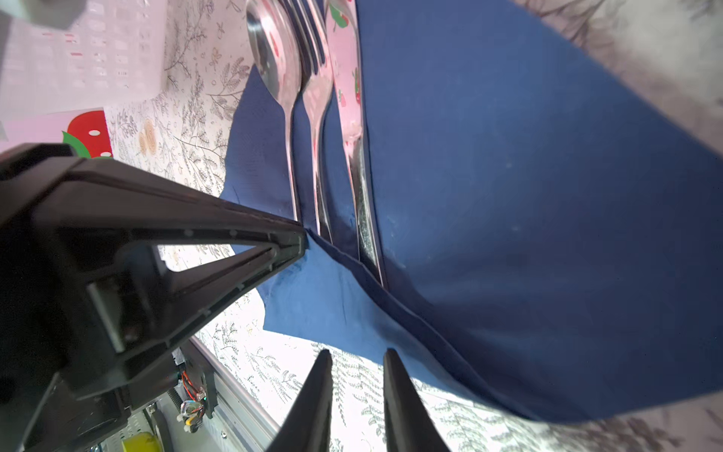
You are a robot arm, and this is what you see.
The surface at (421, 87): more than 40 millimetres from the lens or not? Return a boolean.
Answer: True
Find the distance between the napkin at (508, 196) and the camera. Give it in millimetres. Number only.
Answer: 79
Camera distance of the surface at (285, 181) (millimetres)? Number only.
Answer: 148
The utensils at (318, 117): less than 63 millimetres from camera? Return a boolean.
Answer: False
At what distance from the camera does the surface at (253, 234) appear (millimetres)? Number only.
Answer: 109
Check whether the distance from the camera to the surface at (194, 319) exceeds 200 millimetres. Return a boolean.
Answer: False
So how far away from us is the surface at (219, 100) in this picture (millimetres)? Number only.
Answer: 186
